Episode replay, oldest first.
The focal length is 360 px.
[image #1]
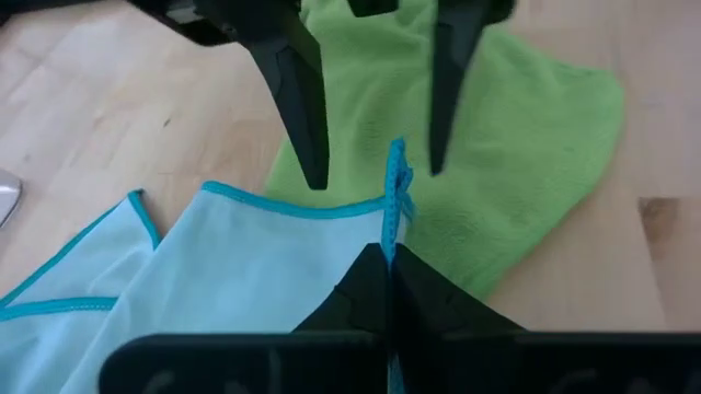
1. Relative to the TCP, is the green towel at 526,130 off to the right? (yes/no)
Yes.
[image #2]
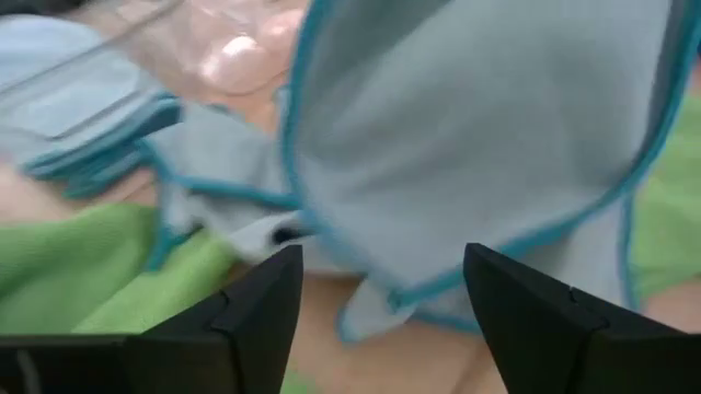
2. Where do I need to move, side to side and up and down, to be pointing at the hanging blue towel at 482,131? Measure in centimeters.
Right: 4.2 cm, up: 3.3 cm.
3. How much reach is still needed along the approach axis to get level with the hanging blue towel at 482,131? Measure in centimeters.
4.6 cm.
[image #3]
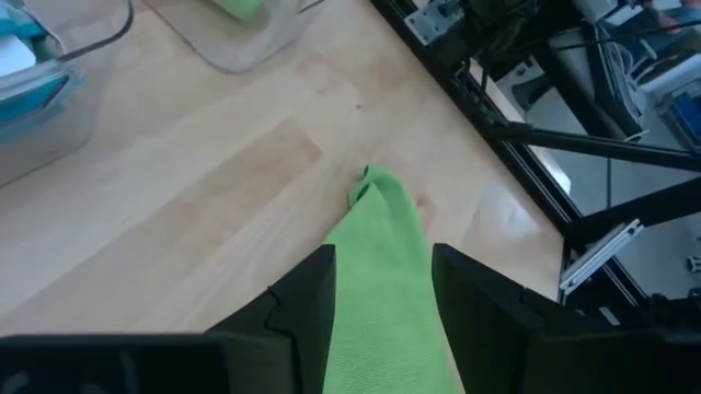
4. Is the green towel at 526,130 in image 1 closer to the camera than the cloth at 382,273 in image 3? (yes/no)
Yes.
